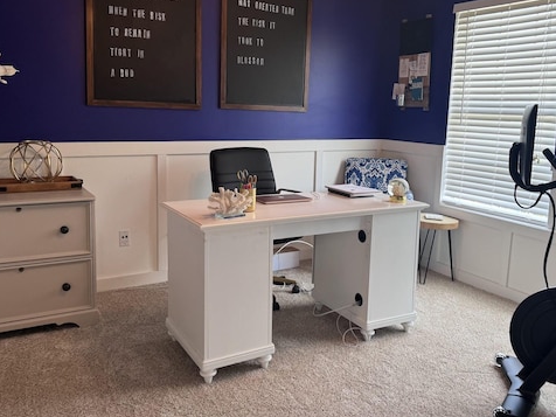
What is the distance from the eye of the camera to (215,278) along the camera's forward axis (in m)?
2.55

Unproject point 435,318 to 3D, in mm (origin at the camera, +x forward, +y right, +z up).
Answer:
(3472, 1012, -705)

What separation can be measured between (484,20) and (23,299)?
3.57m

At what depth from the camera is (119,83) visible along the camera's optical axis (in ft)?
12.1

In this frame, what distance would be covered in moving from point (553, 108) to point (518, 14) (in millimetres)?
714

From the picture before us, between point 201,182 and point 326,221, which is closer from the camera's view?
point 326,221

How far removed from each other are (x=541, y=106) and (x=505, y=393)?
194 cm

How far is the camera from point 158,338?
122 inches

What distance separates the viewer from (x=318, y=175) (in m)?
4.60

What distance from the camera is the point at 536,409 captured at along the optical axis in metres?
2.47

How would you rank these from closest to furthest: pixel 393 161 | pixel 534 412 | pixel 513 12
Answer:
pixel 534 412 < pixel 513 12 < pixel 393 161

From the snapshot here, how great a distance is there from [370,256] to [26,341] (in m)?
1.95

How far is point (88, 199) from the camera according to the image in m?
3.11

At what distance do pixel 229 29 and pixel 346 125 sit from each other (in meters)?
1.34

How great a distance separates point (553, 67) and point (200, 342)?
2.79 meters

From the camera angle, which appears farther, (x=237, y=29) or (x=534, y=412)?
(x=237, y=29)

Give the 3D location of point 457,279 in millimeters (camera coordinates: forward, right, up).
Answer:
(4226, 1413, -559)

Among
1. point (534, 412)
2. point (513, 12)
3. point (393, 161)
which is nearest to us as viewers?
point (534, 412)

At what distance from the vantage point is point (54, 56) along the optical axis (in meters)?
3.46

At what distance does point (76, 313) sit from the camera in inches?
126

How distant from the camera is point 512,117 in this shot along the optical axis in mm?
3723

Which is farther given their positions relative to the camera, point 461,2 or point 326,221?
point 461,2

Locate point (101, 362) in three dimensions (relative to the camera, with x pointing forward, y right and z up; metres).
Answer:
(2.82, -0.90, -0.78)
